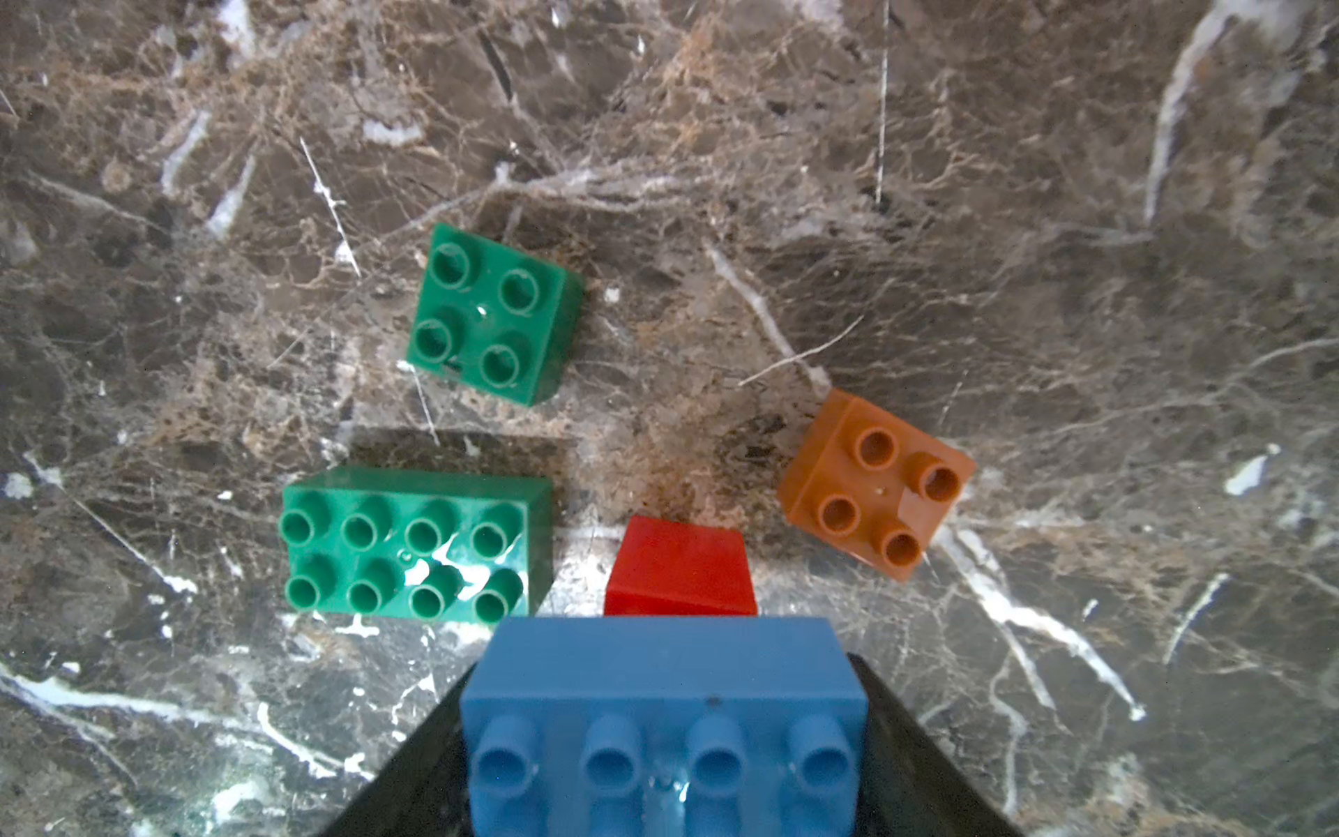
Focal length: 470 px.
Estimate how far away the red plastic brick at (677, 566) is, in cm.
11.3
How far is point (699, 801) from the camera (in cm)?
7.5
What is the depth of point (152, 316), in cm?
13.4
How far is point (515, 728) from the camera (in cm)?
7.1
